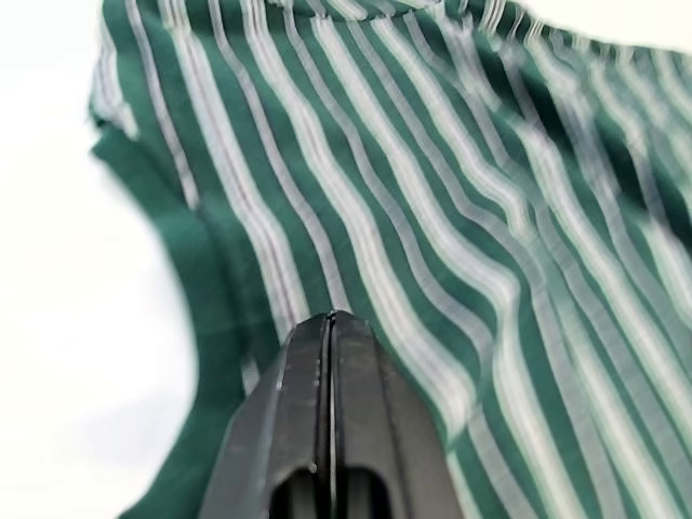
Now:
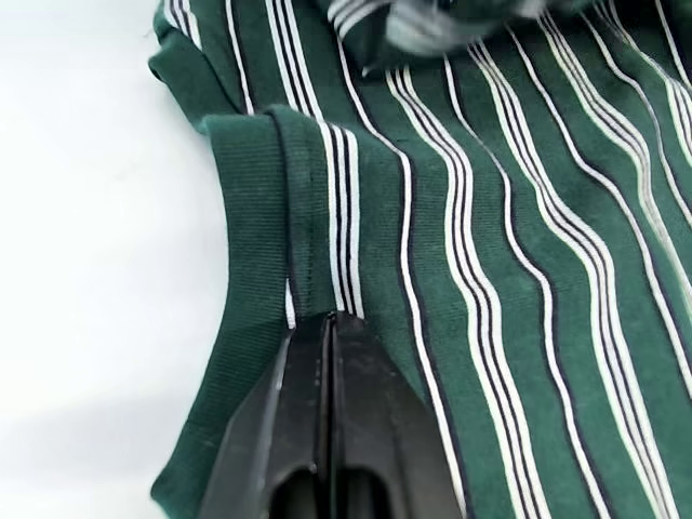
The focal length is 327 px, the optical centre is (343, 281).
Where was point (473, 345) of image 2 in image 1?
hidden
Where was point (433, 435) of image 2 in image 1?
on the gripper
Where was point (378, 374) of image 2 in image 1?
on the gripper
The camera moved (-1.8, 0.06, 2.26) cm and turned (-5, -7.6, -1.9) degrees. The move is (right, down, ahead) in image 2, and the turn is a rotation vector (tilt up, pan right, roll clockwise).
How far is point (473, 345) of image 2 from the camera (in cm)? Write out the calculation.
Same point in image 1: hidden, so can't triangulate
Depth ≈ 10.0 cm
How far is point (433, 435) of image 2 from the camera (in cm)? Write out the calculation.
Same point in image 1: it moves with the camera, so can't triangulate
Depth ≈ 5.6 cm
